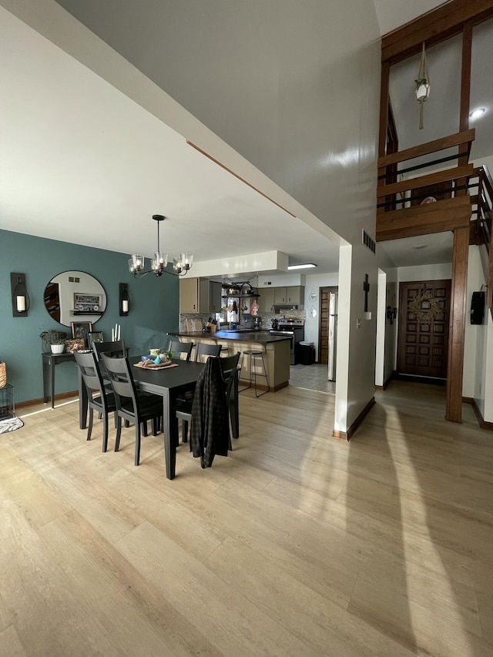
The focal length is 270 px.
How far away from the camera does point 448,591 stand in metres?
1.37

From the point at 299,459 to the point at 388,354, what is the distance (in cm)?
373

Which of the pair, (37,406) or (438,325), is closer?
(37,406)

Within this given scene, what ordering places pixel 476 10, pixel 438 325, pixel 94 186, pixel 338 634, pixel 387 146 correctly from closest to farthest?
pixel 338 634 → pixel 94 186 → pixel 476 10 → pixel 387 146 → pixel 438 325

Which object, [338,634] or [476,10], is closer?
[338,634]

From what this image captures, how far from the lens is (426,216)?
3.41m

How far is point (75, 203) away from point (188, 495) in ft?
9.65

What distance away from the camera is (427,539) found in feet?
5.50

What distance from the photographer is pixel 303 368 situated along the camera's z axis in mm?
6840

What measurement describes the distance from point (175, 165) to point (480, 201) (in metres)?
3.98

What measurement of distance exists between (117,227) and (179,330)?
306cm

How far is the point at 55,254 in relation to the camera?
4.21 metres

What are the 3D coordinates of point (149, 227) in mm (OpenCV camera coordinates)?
(-1263, -1318, 3566)

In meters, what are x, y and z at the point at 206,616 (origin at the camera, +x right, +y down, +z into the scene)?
(-0.18, 1.31, 1.24)

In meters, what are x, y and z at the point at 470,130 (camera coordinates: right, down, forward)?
(2.54, -2.25, 3.10)

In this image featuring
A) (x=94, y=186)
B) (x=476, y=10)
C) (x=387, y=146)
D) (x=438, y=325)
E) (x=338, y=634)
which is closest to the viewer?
(x=338, y=634)

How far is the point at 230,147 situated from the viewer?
3.75ft

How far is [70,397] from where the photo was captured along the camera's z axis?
441 cm

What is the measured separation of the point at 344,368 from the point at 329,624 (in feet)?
6.83

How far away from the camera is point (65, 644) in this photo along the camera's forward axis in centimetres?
113

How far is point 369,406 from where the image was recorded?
12.8 feet

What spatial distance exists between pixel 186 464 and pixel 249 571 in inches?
44.9
